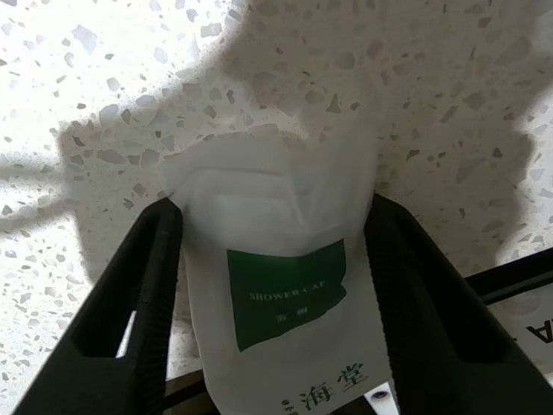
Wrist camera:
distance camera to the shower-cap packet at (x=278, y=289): 11.1 centimetres
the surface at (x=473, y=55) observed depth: 11.2 centimetres
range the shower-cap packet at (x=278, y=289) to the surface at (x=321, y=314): 1.4 centimetres
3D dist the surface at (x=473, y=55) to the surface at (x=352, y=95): 2.7 centimetres
